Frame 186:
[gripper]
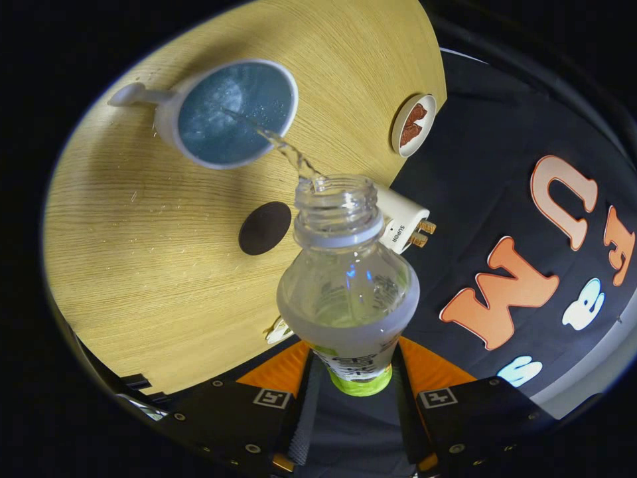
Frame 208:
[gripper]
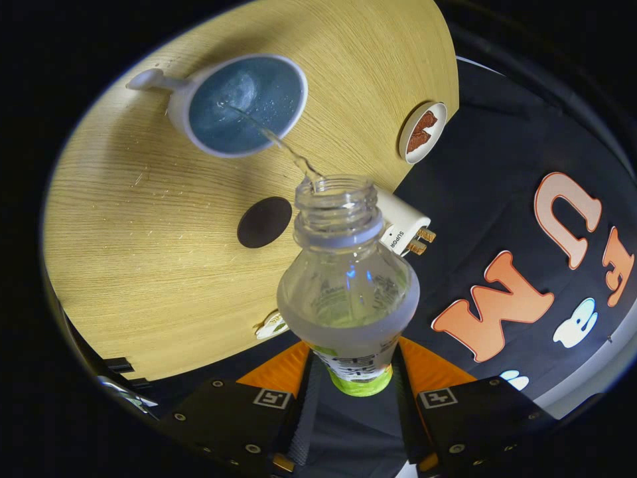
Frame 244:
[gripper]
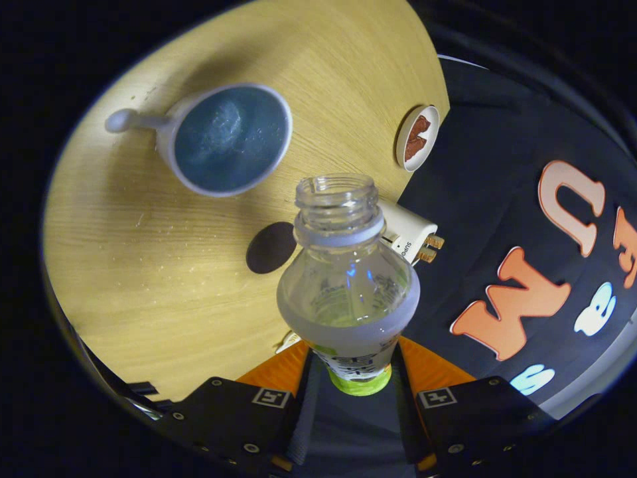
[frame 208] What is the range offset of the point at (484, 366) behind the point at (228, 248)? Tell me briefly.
9.4 centimetres farther.
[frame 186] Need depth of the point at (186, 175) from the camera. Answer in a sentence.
That's 21.2 centimetres.
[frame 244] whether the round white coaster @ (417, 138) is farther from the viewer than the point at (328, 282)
yes
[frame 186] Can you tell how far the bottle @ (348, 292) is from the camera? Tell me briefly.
About 7.5 centimetres from the camera.
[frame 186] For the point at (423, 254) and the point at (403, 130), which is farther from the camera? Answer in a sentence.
The farther one is the point at (423, 254).
